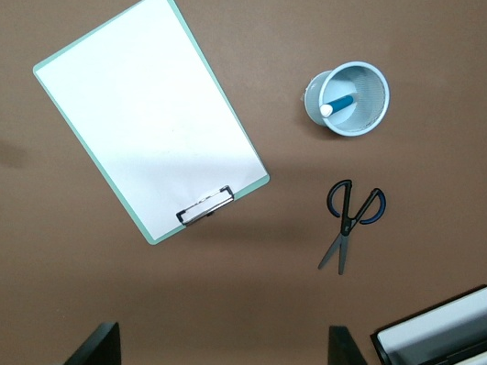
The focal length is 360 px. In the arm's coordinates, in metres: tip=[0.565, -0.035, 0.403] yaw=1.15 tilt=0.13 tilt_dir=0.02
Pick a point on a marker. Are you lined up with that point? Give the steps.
Marker: pixel (340, 106)
Going straight down, the gripper lands at: (226, 183)
Gap right in the image ≈ 0.168 m
Gap up in the image ≈ 0.115 m
Image right, in the arm's axes = (cos(yaw), sin(yaw)) = (cos(1.15), sin(1.15)) = (0.408, 0.913)
Image up, in the arm's axes = (-sin(yaw), cos(yaw)) = (-0.913, 0.408)
Move = gap right · image right + gap up · image up = 0.168 · (0.408, 0.913) + 0.115 · (-0.913, 0.408) = (-0.036, 0.200) m
New position = tip + move = (0.565, -0.035) + (-0.036, 0.200) = (0.529, 0.165) m
Distance to move = √((-0.036)² + 0.200²) = 0.203 m
Lined up (within 0.02 m)? 0.203 ≥ 0.02, so no
